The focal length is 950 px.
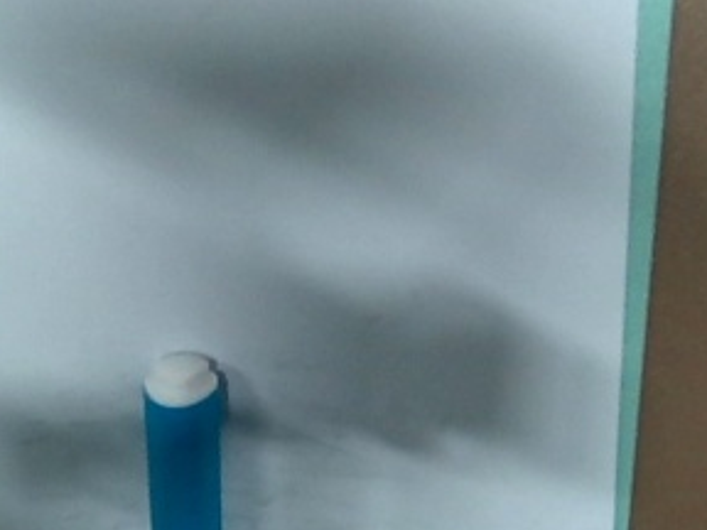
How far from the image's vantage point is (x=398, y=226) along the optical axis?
19.6cm

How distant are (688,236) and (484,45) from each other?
0.194 feet

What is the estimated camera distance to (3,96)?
18.5 cm

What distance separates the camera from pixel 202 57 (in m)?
0.18

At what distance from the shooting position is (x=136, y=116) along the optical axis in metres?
0.19

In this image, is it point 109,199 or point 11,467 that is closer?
point 109,199

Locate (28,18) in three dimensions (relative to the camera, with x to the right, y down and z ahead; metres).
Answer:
(-0.063, -0.048, 0.180)

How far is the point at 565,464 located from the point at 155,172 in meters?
0.11

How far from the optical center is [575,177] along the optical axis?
0.633 ft

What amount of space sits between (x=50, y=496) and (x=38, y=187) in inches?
2.91

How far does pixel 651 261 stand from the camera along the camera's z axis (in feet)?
0.66

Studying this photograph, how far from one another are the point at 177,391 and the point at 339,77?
73 millimetres

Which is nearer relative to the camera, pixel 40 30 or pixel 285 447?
pixel 40 30

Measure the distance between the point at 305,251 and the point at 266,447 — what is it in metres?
0.05

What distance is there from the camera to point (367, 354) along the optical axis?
206mm

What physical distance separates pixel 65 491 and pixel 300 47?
0.12 m

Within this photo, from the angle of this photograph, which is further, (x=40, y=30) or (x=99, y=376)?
(x=99, y=376)

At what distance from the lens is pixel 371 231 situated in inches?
7.73

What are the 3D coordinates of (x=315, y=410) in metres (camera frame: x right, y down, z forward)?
(-0.009, 0.032, 0.210)

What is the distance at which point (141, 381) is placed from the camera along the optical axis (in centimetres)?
20.8

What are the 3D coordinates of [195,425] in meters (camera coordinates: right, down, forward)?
(-0.033, 0.033, 0.197)
